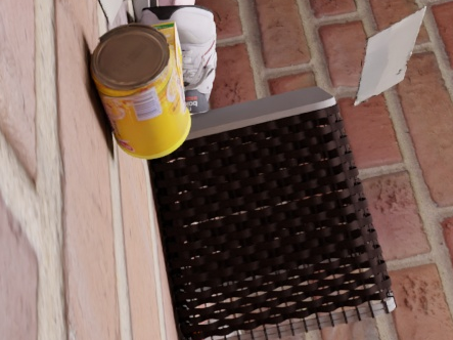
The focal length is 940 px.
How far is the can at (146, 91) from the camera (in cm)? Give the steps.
Edges: (141, 24), (141, 159)
Actual size across the view ≈ 11.1 cm
Size in pixels = 159 - 24 = 135 px
Distance from the camera = focal length × actual size / size in pixels = 940 × 11.1 / 135 = 77.3 cm
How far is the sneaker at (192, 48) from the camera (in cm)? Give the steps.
Edges: (148, 7), (206, 111)
Actual size across the view ≈ 15.3 cm
Size in pixels = √((206 - 148)² + (111 - 7)²) = 119 px
Distance from the camera = focal length × actual size / size in pixels = 940 × 15.3 / 119 = 120.9 cm
